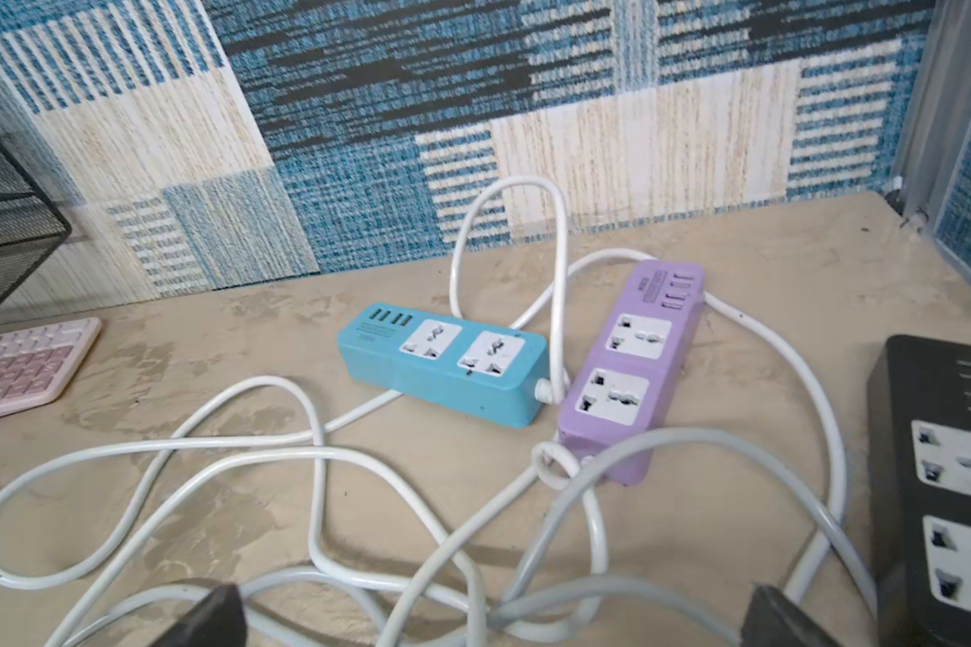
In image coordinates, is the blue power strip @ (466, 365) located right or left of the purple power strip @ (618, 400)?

left

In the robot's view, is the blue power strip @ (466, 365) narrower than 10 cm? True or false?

true

